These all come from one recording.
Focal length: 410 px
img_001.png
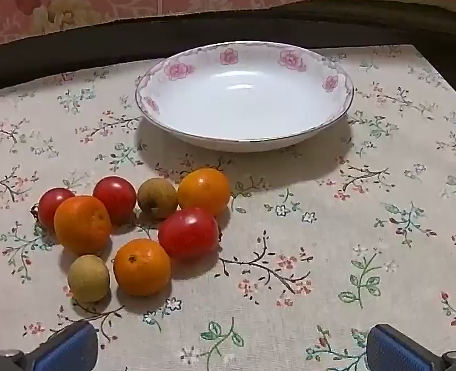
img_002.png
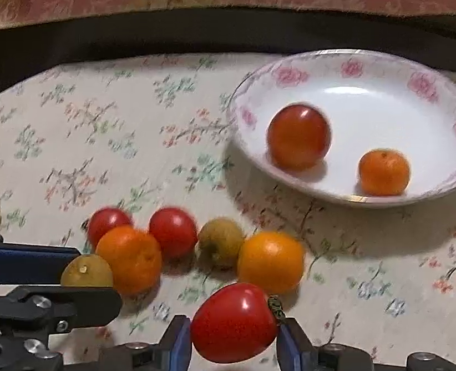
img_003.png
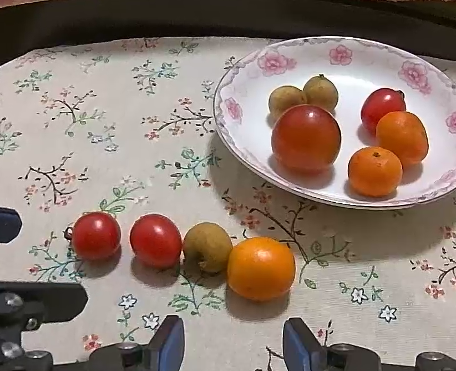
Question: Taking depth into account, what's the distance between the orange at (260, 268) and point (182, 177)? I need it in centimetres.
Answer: They're about 10 cm apart.

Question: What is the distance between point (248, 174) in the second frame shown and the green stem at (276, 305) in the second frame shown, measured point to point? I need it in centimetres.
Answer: Straight line: 15 cm.

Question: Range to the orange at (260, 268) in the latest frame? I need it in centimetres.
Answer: Looks like 20 cm.

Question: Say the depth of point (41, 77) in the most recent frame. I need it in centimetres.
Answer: Roughly 39 cm.

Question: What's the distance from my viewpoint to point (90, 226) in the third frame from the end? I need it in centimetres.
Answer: Roughly 24 cm.

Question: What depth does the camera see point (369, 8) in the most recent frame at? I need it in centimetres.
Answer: Maybe 34 cm.

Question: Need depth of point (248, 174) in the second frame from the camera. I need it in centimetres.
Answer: Roughly 29 cm from the viewpoint.

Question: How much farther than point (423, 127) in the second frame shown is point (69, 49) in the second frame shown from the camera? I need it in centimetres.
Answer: About 19 cm.

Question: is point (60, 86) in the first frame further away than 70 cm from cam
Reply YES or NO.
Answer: NO.

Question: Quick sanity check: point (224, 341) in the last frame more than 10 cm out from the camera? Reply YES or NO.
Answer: YES.

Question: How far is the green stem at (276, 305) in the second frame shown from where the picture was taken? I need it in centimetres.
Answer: That's 14 cm.

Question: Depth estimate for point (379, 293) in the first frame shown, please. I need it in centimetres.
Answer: Looks like 22 cm.

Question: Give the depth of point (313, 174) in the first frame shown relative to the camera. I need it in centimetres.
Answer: 30 cm from the camera.

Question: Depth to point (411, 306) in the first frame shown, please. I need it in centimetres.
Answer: About 21 cm.

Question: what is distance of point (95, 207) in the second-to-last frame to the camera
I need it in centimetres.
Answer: Depth: 28 cm.

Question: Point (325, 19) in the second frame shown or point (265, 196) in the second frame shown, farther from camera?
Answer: I think point (325, 19) in the second frame shown.

